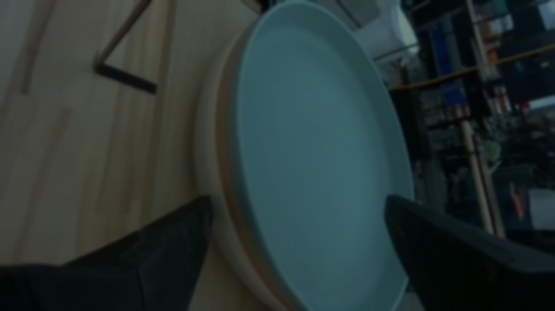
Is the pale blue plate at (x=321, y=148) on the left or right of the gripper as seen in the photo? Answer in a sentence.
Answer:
I'd say right.
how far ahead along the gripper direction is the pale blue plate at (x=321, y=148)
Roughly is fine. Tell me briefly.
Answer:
84 mm more.
